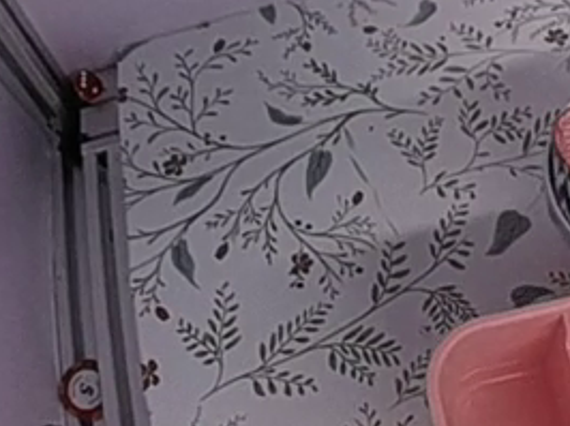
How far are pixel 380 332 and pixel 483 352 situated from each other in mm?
76

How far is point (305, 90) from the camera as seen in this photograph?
1.513ft

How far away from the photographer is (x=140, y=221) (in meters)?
0.443

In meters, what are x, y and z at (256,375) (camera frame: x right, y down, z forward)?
(-0.017, 0.088, 0.389)

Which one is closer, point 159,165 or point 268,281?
point 268,281

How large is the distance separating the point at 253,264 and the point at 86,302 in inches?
4.76

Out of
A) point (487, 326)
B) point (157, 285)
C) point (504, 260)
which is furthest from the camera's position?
point (157, 285)

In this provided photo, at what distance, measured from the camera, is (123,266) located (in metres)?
0.447

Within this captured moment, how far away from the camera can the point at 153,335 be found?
16.15 inches

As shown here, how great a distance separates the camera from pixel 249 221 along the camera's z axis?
0.429m

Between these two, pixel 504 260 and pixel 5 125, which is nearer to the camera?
pixel 504 260

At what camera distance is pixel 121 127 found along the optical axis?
0.476 meters

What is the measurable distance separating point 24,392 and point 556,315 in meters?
0.294

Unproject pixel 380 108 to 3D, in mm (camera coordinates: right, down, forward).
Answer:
(59, -65, 445)

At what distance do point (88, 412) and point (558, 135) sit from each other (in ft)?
1.026

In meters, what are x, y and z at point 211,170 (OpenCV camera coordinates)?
(-0.046, -0.026, 0.449)

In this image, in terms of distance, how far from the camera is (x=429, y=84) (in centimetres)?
44.6

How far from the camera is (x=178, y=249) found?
43.0 cm

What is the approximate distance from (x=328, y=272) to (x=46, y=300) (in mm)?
193

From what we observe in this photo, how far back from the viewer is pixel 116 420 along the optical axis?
40.7cm

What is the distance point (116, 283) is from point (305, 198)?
0.426 feet

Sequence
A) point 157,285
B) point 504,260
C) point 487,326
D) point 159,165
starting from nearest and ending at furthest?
point 487,326
point 504,260
point 157,285
point 159,165
